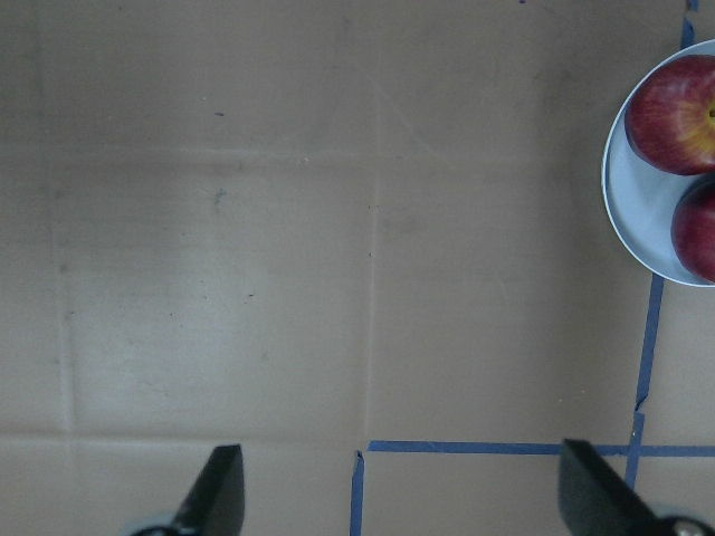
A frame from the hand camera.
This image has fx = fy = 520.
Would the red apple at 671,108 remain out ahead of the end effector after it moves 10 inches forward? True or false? false
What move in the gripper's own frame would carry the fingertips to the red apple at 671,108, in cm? 18.9 centimeters to the right, 14.0 centimeters up and 19.1 centimeters forward
